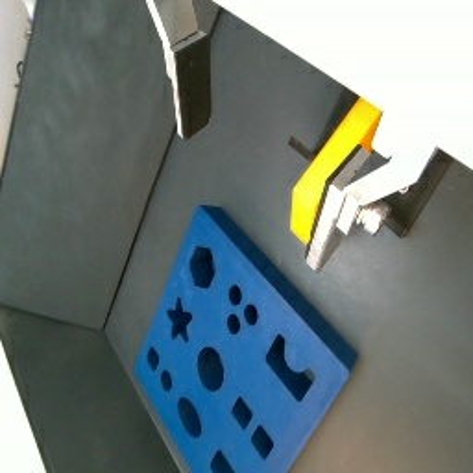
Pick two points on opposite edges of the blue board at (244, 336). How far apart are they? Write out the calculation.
True span ≈ 24.0 cm
Opposite edges: (160, 416), (295, 289)
Apparent span = √((295 − 160)² + (416 − 289)²) = 185 px
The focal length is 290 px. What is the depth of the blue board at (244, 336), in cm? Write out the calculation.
Depth = focal length × true span ÷ apparent span = 290 × 24.0 ÷ 185 = 37.6 cm
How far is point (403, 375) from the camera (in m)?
0.295
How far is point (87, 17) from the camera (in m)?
0.386
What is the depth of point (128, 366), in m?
0.530
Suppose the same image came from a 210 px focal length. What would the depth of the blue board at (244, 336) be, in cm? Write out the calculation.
Depth = focal length × true span ÷ apparent span = 210 × 24.0 ÷ 185 = 27.2 cm
